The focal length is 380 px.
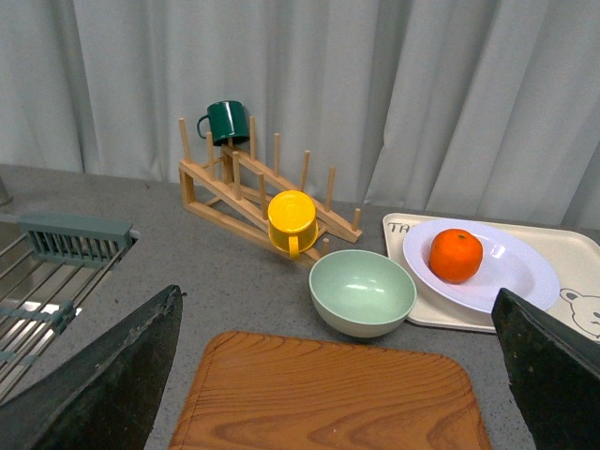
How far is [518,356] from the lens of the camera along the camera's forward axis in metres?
0.09

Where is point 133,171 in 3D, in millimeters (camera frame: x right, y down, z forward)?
(-355, -128, 797)

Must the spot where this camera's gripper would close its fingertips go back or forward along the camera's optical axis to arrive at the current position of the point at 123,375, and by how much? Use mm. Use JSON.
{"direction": "back", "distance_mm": 30}

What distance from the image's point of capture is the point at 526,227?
719 millimetres

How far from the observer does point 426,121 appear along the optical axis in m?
0.68

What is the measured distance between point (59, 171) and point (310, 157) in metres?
0.56

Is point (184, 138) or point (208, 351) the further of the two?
point (184, 138)

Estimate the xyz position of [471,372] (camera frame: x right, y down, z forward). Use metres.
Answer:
(0.202, 0.167, 0.436)

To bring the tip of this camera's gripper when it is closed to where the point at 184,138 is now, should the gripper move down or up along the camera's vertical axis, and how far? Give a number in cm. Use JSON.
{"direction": "up", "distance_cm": 17.6}

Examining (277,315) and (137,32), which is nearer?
(277,315)

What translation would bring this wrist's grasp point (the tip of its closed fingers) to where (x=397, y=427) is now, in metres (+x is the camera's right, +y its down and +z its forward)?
(0.086, 0.176, 0.266)

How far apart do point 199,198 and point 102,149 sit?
0.24 meters

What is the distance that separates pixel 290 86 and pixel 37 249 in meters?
0.54

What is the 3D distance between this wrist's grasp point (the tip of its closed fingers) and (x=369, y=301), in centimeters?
43.0

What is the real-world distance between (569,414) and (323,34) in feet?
2.15

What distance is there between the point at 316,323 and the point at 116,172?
57.9cm

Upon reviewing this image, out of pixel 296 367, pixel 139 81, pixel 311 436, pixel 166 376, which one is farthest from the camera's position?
pixel 139 81

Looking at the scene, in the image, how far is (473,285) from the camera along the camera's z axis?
0.57 metres

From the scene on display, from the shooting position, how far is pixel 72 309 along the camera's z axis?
1.714 feet

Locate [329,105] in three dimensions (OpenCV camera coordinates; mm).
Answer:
(54, -224, 670)

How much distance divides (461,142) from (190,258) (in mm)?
510

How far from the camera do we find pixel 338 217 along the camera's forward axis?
663 millimetres

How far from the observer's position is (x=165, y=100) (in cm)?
71.6

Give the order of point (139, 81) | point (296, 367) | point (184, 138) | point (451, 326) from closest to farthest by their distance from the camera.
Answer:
point (296, 367) → point (451, 326) → point (184, 138) → point (139, 81)

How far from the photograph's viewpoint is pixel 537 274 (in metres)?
0.58

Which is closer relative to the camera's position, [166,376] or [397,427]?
[166,376]

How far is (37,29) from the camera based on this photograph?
65.8 centimetres
